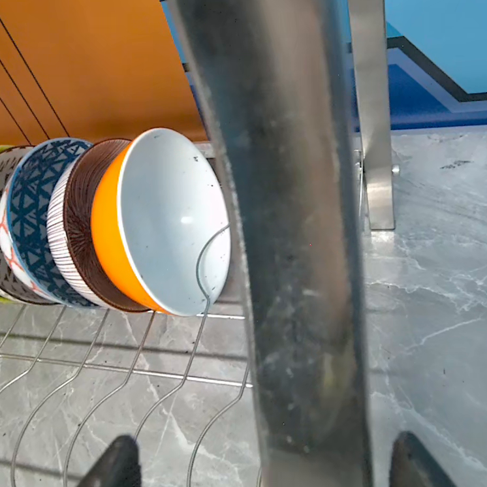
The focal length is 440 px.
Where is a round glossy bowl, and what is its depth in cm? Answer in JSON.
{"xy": [158, 209], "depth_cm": 29.8}
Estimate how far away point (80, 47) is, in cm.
49.9
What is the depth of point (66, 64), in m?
0.519
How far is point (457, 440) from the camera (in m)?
0.246
